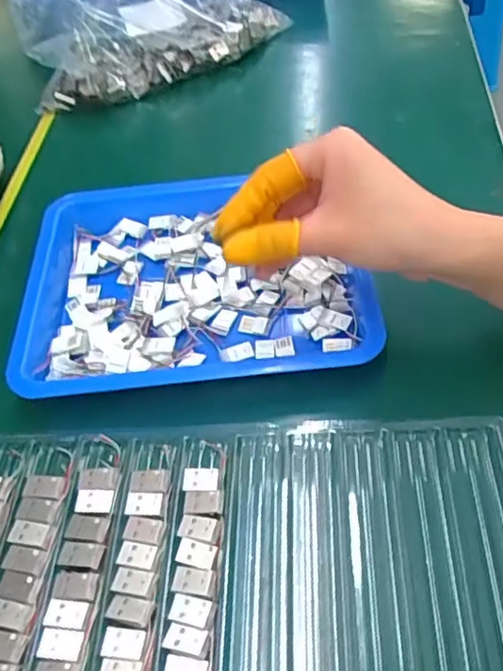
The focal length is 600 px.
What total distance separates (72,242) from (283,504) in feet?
0.807

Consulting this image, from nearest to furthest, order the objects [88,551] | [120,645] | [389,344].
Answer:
[120,645], [88,551], [389,344]

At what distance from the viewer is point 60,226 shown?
0.438 metres

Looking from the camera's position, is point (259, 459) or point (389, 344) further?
point (389, 344)

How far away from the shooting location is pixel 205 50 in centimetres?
56.2

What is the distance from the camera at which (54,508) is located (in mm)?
319

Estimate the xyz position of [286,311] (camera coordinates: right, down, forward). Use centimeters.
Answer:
(2.3, -1.5, 38.3)

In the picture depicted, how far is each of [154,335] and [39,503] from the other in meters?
0.116

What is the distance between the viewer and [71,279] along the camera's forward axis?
0.422 metres

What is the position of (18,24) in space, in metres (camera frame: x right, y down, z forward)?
(-0.209, -0.280, 0.563)

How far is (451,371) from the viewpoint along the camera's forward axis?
0.370 meters

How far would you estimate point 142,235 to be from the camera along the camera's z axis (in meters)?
0.444

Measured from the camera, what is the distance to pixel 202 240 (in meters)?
0.427

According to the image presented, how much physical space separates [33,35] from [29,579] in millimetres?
479

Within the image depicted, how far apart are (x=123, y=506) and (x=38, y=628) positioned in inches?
2.52

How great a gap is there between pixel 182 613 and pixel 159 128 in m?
0.457

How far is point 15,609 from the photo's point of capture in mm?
290

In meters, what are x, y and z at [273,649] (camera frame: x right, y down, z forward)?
(0.010, 0.141, 0.270)

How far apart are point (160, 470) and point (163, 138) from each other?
15.20 inches

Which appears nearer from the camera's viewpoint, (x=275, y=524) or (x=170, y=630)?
(x=170, y=630)

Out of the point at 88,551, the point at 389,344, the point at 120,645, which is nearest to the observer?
the point at 120,645

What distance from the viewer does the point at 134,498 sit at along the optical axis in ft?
1.041

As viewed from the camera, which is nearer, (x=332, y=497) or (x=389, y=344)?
(x=332, y=497)
